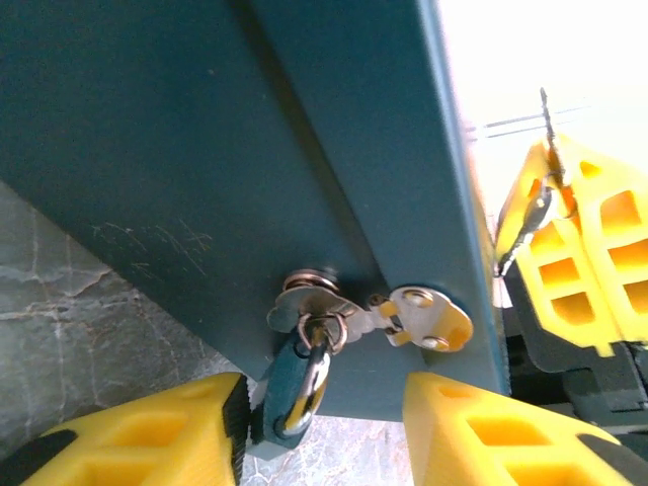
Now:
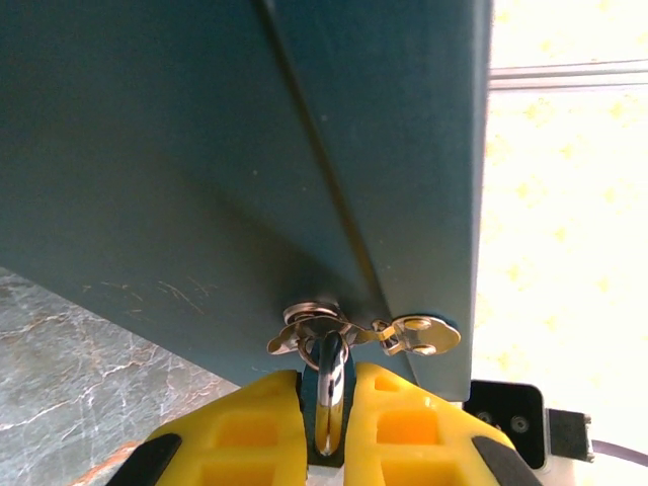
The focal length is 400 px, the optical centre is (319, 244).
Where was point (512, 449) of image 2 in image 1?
on the gripper
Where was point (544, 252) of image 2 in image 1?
hidden
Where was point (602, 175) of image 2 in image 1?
hidden
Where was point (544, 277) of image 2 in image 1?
hidden
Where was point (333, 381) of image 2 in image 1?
moved
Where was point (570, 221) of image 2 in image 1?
hidden
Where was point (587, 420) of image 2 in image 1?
out of view
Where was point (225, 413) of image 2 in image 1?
on the gripper
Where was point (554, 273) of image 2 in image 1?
hidden
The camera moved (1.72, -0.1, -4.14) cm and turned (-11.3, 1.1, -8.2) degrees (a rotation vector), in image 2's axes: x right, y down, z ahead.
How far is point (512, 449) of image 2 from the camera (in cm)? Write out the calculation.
Match in image 1: it moves with the camera, so can't triangulate
Estimated depth ~ 5.8 cm
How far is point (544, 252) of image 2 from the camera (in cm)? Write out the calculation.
Match in image 1: hidden, so can't triangulate
Estimated depth ~ 63.1 cm
